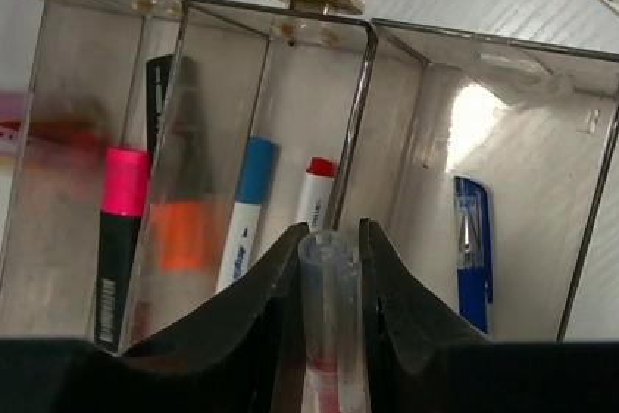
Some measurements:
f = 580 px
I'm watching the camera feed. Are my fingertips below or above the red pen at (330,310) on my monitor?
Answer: above
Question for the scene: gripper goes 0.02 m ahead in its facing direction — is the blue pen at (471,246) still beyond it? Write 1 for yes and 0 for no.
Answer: 1
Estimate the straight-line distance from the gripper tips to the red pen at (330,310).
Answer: 0.028 m
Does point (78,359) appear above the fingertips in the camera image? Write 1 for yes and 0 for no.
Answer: 0
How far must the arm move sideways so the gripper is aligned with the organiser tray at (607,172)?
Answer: 0.101 m to the right
